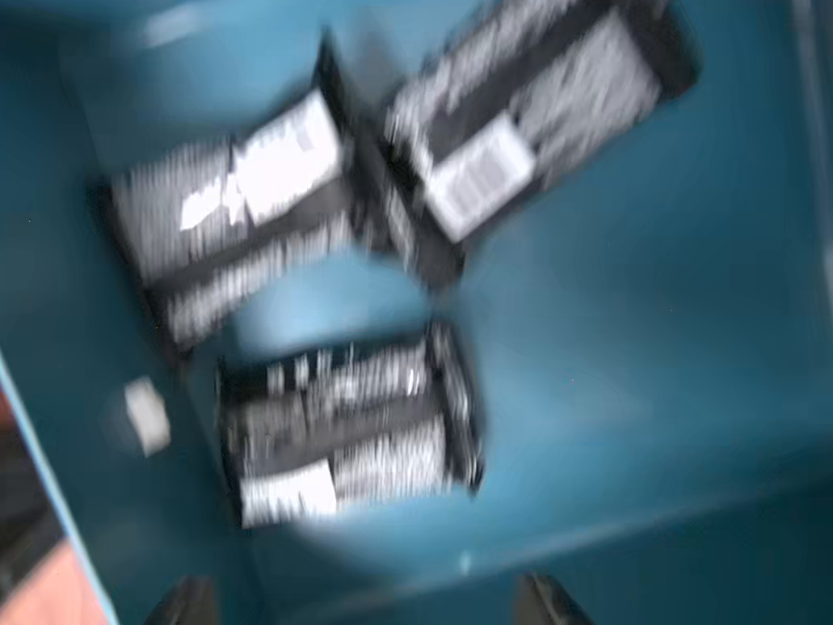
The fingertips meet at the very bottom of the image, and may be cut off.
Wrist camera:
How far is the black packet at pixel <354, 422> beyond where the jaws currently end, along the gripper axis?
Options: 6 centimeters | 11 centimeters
6 centimeters

